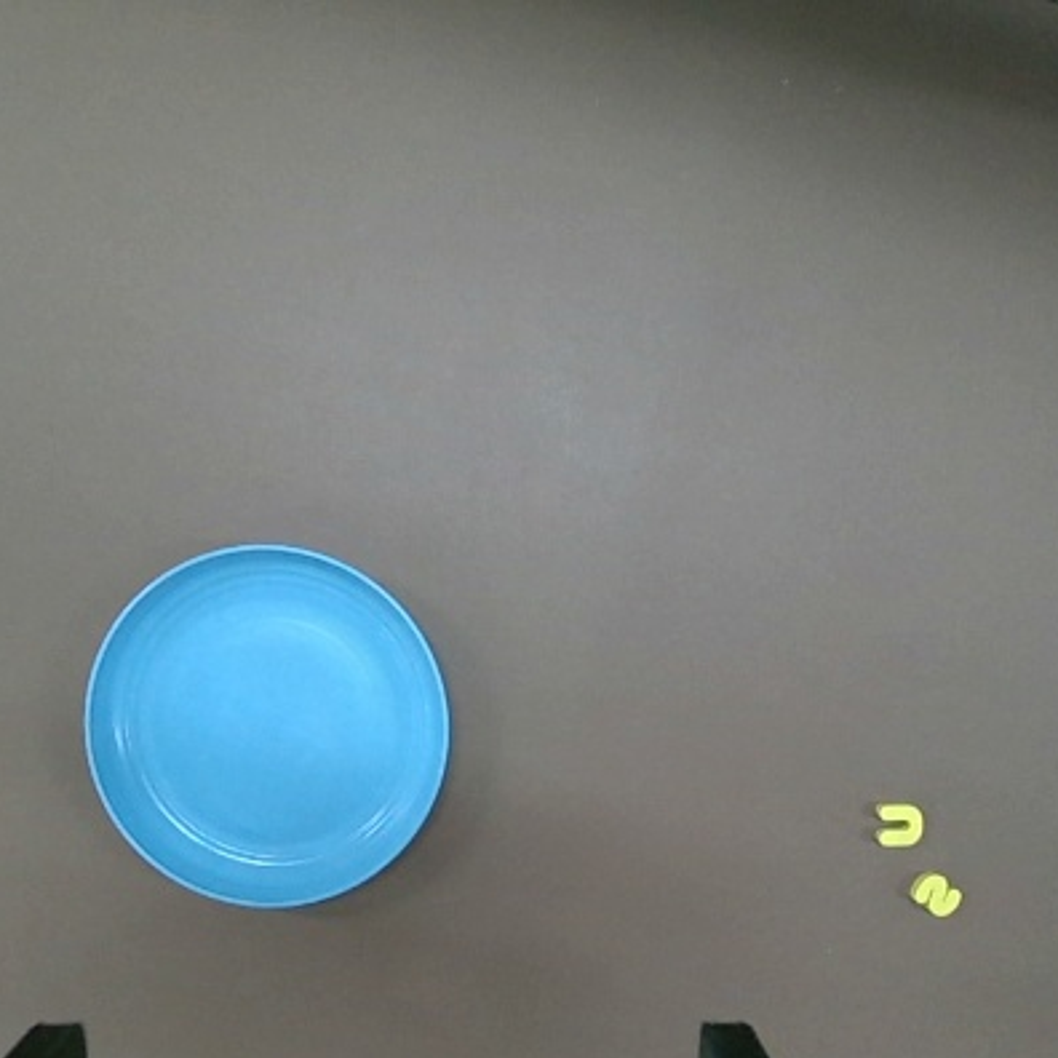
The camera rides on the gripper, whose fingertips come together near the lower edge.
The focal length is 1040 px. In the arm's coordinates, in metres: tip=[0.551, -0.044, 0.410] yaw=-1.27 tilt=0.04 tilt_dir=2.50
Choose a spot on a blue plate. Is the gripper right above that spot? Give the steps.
Blue plate: at (268, 701)
Spot straight below the gripper: (466, 682)
Error right in the image ≈ -0.111 m
Error up in the image ≈ -0.007 m
Image right, in the arm's axes = (cos(yaw), sin(yaw)) = (cos(-1.27), sin(-1.27)) = (0.296, -0.955)
Image up, in the arm's axes = (-sin(yaw), cos(yaw)) = (0.955, 0.296)
Move = error right * image right + error up * image up = -0.111 * (0.296, -0.955) + (-0.007) * (0.955, 0.296) = (-0.040, 0.104) m
Target = tip + move = (0.551, -0.044) + (-0.040, 0.104) = (0.511, 0.060) m
Length of the move = sqrt((-0.040)^2 + 0.104^2) = 0.111 m
Lined up (within 0.02 m)? 0.111 >= 0.02, so no
